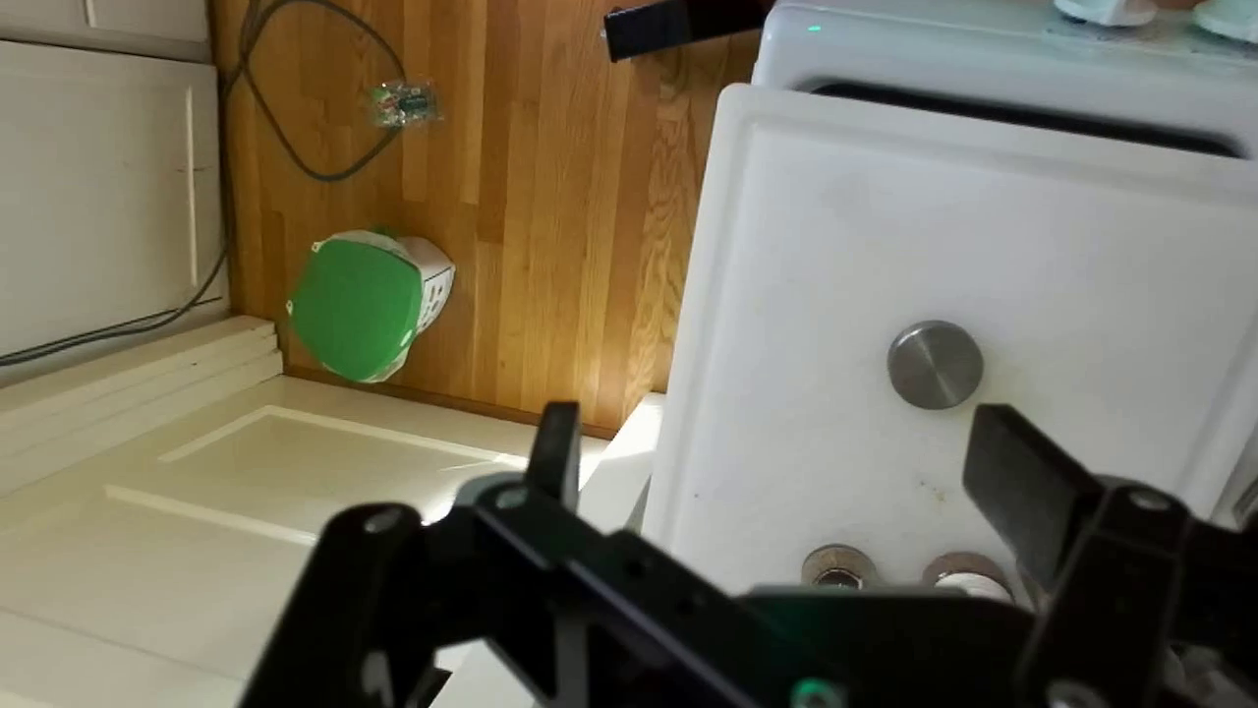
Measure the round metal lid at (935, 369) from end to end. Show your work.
True size ≈ 4.6 cm
Edges: (935, 320), (935, 410)
Size in pixels = 410 − 320 = 90 px
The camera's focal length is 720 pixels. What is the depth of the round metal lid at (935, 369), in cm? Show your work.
Distance = focal length × true size / size in pixels = 720 × 4.6 / 90 = 36.8 cm
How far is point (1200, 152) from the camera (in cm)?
35.0
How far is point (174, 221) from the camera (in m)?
1.510
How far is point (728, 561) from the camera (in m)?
0.438
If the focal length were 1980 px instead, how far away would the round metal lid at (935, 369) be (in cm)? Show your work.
Distance = focal length × true size / size in pixels = 1980 × 4.6 / 90 = 101.2 cm
